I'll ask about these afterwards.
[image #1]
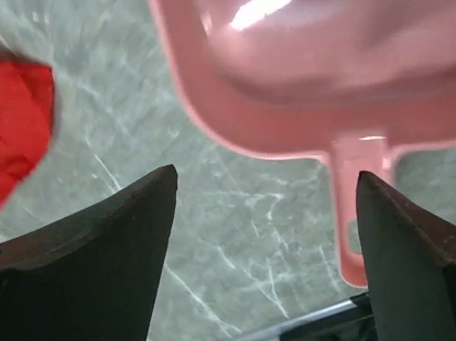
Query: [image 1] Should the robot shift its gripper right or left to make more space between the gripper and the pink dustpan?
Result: left
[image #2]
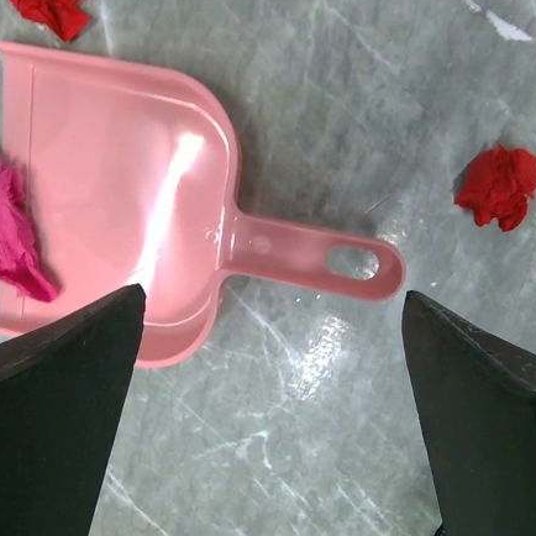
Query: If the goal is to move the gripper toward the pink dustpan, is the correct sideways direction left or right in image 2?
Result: left
